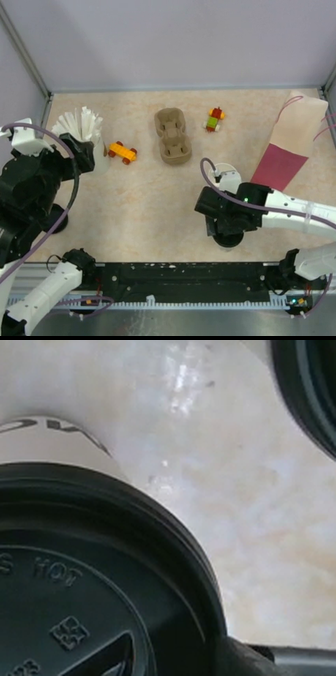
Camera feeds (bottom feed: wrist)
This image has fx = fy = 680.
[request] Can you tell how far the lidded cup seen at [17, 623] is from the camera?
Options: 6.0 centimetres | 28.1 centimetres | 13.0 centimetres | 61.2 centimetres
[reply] 13.0 centimetres
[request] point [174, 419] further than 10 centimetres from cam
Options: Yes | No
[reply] Yes
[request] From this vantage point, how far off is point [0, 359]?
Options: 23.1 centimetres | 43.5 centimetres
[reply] 23.1 centimetres
